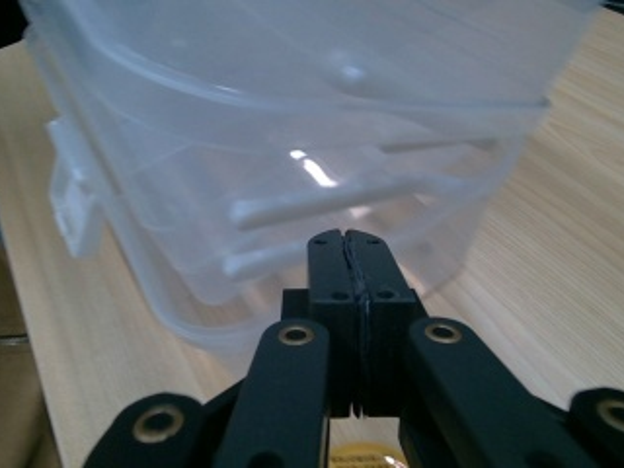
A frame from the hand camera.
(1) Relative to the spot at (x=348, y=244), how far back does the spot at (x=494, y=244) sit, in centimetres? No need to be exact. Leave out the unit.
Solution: 17
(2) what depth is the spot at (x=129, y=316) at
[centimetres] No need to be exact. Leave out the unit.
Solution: 28
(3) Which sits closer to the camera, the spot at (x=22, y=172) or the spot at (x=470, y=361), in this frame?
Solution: spot at (x=470, y=361)
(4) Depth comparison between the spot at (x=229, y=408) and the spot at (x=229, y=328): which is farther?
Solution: spot at (x=229, y=328)
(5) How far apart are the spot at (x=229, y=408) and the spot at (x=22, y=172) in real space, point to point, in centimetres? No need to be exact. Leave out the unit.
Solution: 41
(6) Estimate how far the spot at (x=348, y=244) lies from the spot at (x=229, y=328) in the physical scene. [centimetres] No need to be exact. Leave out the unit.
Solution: 16
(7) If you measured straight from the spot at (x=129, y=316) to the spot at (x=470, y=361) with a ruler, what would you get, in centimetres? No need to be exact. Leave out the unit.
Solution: 26
